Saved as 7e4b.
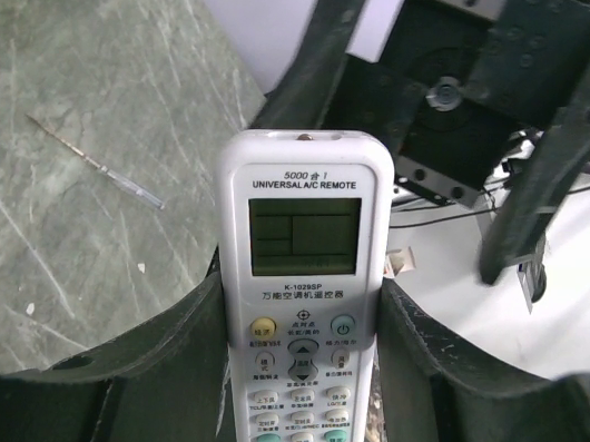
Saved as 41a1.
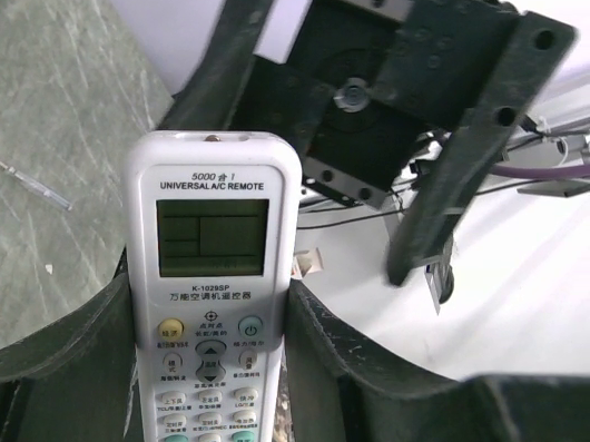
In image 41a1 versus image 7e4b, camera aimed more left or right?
right
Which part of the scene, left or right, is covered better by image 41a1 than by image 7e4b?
right
